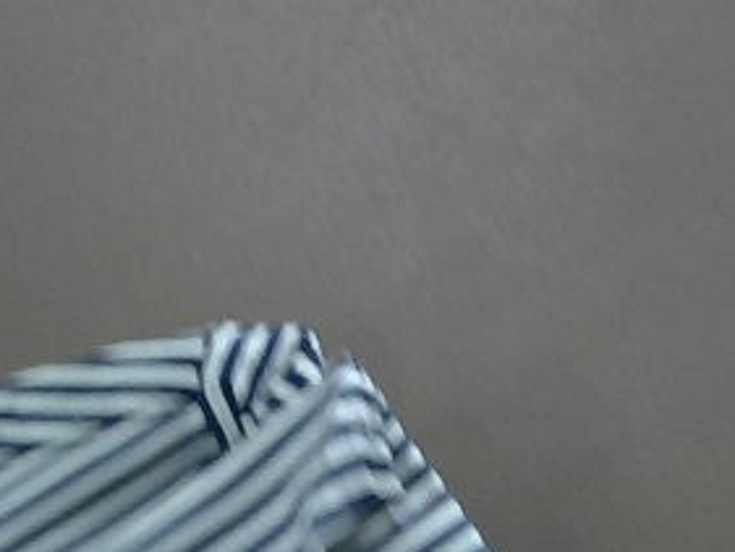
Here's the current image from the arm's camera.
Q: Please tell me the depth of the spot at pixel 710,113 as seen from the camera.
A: Roughly 25.3cm from the viewpoint.
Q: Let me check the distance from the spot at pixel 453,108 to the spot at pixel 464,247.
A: approx 3.2cm
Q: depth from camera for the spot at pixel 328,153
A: Roughly 26.3cm.
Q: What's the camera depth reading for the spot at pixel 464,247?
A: About 25.1cm.
